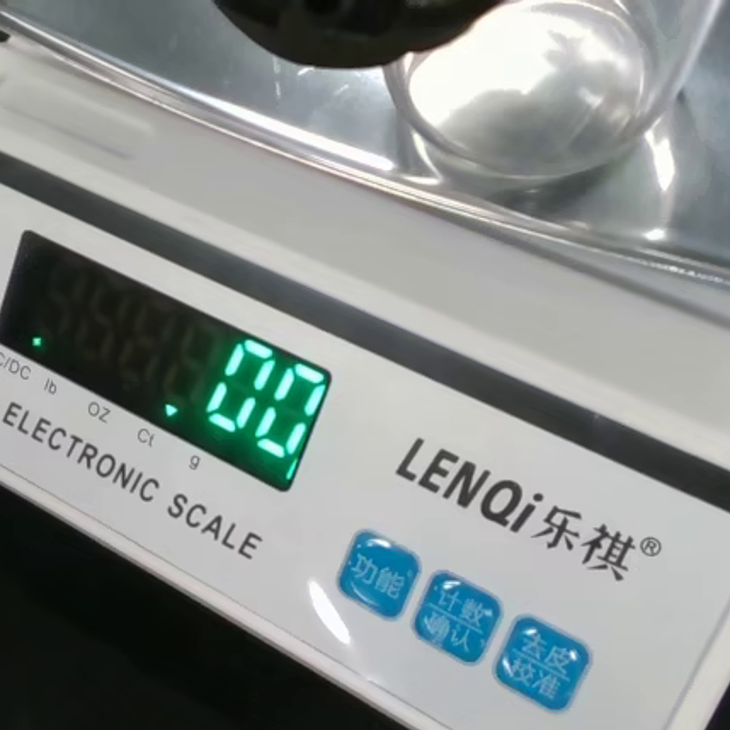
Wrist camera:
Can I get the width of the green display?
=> Best guess: 2.5 cm.
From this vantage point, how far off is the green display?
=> Maybe 20.4 cm.
